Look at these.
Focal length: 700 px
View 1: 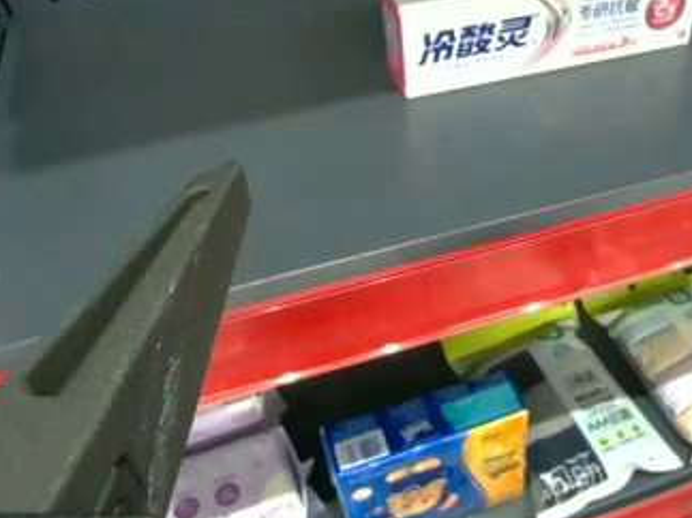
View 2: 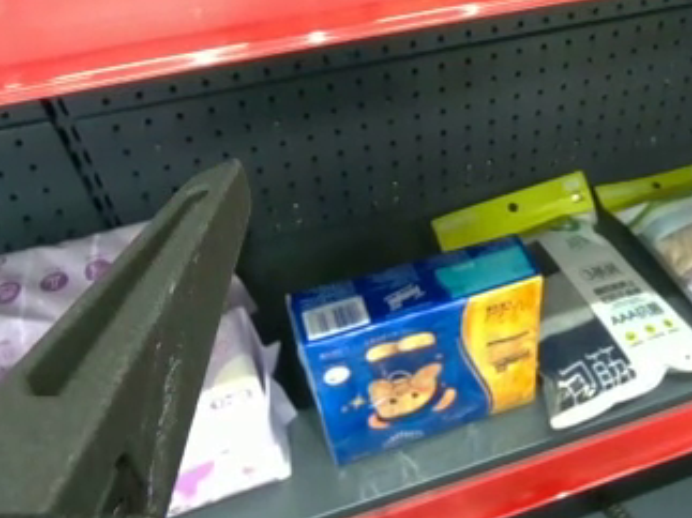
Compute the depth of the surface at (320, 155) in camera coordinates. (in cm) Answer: 62.7 centimeters.
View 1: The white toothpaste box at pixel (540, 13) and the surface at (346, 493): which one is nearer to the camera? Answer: The white toothpaste box at pixel (540, 13).
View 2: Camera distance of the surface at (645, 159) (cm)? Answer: 69.1 centimeters.
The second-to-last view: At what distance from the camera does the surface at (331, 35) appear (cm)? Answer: 47.5 centimeters.
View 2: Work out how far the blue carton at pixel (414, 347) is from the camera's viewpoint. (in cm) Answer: 46.4 centimeters.
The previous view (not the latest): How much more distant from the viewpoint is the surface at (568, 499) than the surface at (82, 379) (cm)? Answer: 54.0 centimeters.
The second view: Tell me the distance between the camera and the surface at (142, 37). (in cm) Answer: 22.1 centimeters.
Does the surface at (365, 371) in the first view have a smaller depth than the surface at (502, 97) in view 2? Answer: Nope.
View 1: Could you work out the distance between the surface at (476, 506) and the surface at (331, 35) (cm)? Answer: 43.6 centimeters.
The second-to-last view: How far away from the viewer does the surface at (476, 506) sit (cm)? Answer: 64.8 centimeters.
